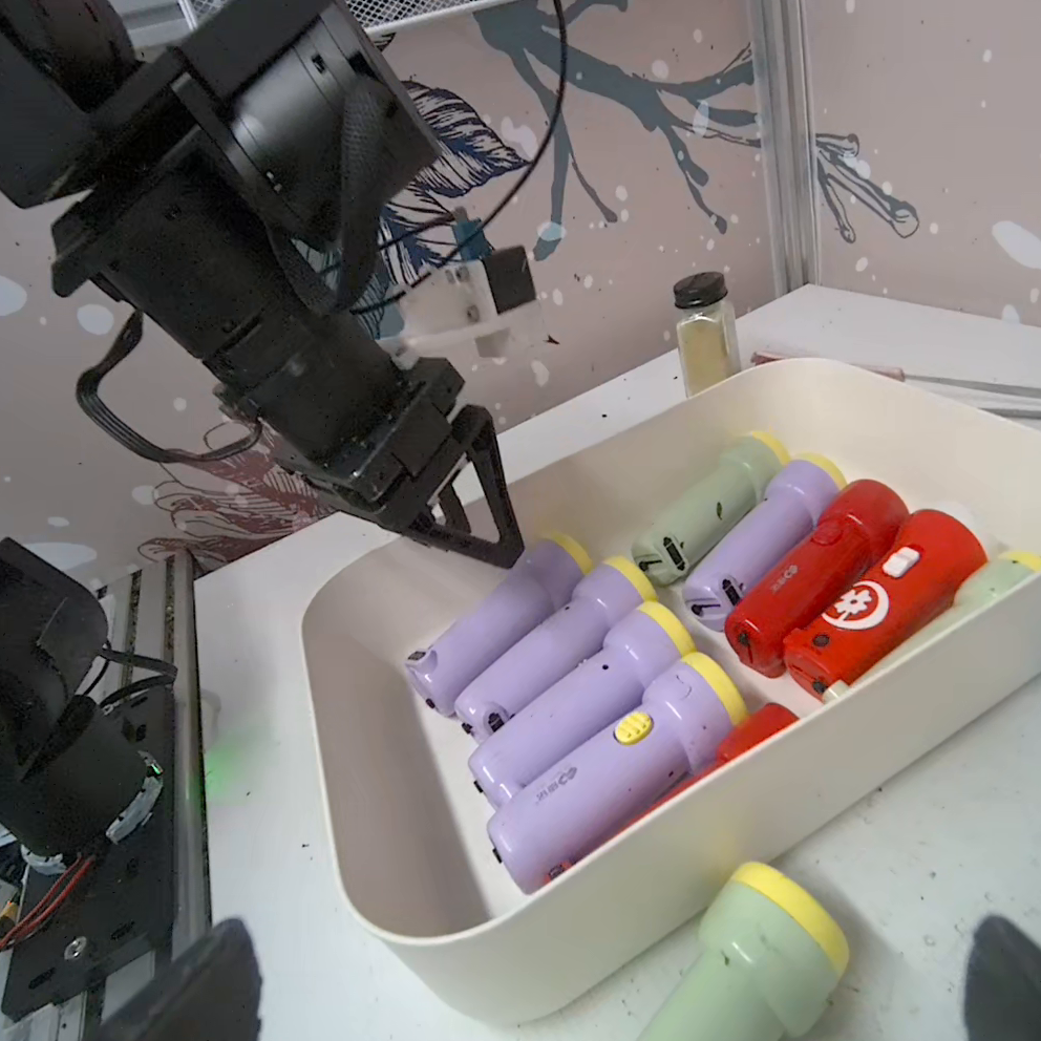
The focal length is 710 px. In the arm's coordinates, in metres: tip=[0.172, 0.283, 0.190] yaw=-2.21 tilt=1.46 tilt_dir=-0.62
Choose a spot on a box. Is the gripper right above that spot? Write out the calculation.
Box: pixel (509, 954)
Where the gripper would land: below the picture
Offset right in the picture ≈ -0.060 m
Offset up in the picture ≈ 0.074 m
Picture right, in the arm's axes = (cos(yaw), sin(yaw)) = (cos(-2.21), sin(-2.21)) = (-0.597, -0.803)
Picture up, in the arm's axes = (-sin(yaw), cos(yaw)) = (0.803, -0.597)
Move = offset right × picture right + offset up × picture up = -0.060 × (-0.597, -0.803) + 0.074 × (0.803, -0.597) = (0.095, 0.004) m
New position = tip + move = (0.172, 0.283) + (0.095, 0.004) = (0.267, 0.287) m
Distance to move = √(0.095² + 0.004²) = 0.095 m
Lined up (within 0.02 m)? 0.095 ≥ 0.02, so no
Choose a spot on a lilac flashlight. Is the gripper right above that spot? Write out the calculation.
Lilac flashlight: pixel (593, 696)
Where the gripper would land: below the picture
Offset right in the picture ≈ -0.039 m
Offset up in the picture ≈ 0.198 m
Picture right, in the arm's axes = (cos(yaw), sin(yaw)) = (cos(-2.21), sin(-2.21)) = (-0.597, -0.803)
Picture up, in the arm's axes = (-sin(yaw), cos(yaw)) = (0.803, -0.597)
Move = offset right × picture right + offset up × picture up = -0.039 × (-0.597, -0.803) + 0.198 × (0.803, -0.597) = (0.182, -0.087) m
New position = tip + move = (0.172, 0.283) + (0.182, -0.087) = (0.354, 0.196) m
Distance to move = √(0.182² + (-0.087)²) = 0.202 m
Lined up (within 0.02 m)? 0.202 ≥ 0.02, so no
